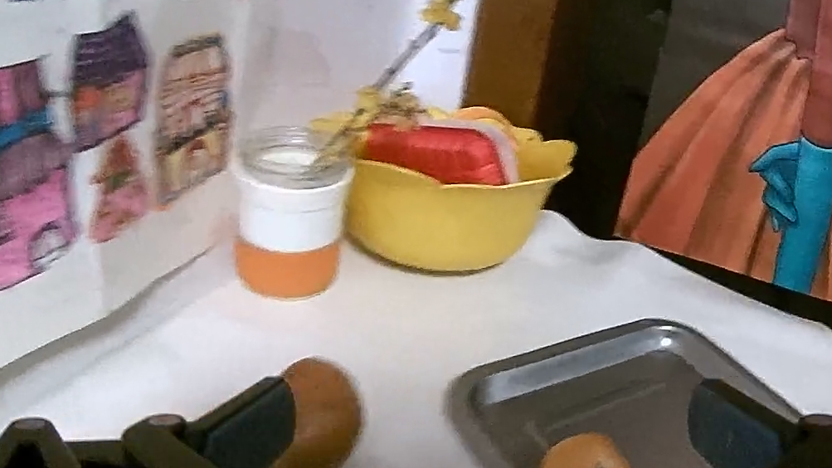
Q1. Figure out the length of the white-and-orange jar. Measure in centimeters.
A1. 12.4 cm

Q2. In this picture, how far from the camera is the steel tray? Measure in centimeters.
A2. 41.1 cm

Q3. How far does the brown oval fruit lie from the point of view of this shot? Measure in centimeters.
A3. 26.9 cm

